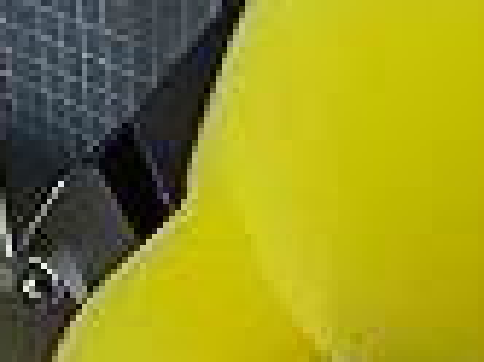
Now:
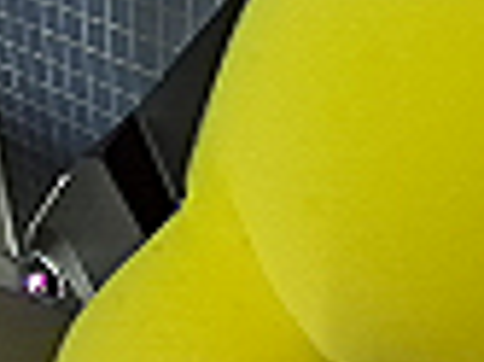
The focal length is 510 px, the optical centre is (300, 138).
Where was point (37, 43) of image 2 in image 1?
[34, 49]
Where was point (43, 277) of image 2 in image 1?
[40, 280]
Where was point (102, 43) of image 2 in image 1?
[98, 49]
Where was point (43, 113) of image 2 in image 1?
[42, 119]
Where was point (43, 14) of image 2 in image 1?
[39, 20]
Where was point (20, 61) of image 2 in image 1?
[18, 67]
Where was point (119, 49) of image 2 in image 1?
[114, 55]
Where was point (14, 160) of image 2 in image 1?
[12, 165]
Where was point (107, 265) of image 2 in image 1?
[103, 266]
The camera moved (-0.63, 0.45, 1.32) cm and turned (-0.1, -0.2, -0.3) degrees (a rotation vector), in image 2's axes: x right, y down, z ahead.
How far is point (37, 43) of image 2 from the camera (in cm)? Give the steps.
Same point in image 1: (34, 49)
Lens distortion: small
Without the rotation = (34, 49) rotated by (0.1, 0.2, 0.3) degrees = (37, 47)
Shift in y = 47 - 43 = 4 px, too small to triangulate
Depth ≈ 88.9 cm
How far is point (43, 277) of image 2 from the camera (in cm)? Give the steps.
Same point in image 1: (40, 280)
Lens distortion: small
Without the rotation = (40, 280) rotated by (0.1, 0.2, 0.3) degrees = (42, 277)
Shift in x = 42 - 43 = -1 px, too small to triangulate
Depth ≈ 49.4 cm
